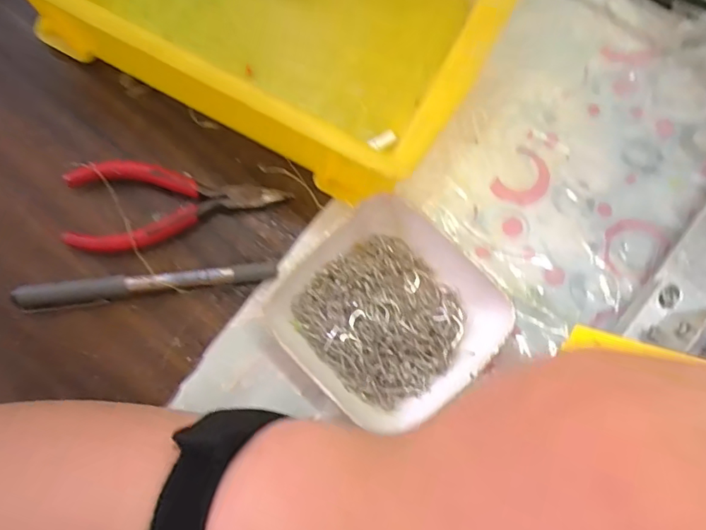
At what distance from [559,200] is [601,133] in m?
0.049

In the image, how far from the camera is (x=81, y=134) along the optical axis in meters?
0.290

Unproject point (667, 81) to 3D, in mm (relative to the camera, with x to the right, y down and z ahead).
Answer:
(179, -107, 328)

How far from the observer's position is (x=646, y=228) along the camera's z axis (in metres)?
0.311

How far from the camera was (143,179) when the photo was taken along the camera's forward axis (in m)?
0.279

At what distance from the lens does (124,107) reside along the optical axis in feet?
0.976

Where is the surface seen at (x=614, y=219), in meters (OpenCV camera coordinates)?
(0.140, -0.026, 0.311)

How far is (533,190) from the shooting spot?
1.020 feet

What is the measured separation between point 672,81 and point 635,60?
23 mm

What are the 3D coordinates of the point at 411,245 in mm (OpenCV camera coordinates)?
(29, -11, 288)

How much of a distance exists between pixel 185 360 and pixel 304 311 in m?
0.068

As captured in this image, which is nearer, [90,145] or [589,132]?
[90,145]

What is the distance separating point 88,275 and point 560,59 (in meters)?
0.298

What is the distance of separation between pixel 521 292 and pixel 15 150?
0.295m

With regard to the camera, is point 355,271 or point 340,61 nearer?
point 355,271

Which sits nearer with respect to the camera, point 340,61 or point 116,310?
point 116,310

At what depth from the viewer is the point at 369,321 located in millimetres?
273

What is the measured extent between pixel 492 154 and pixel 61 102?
25.1 cm

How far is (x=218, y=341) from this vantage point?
10.95 inches

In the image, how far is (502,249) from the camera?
0.303 meters

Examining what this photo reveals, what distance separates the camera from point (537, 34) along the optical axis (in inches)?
12.88
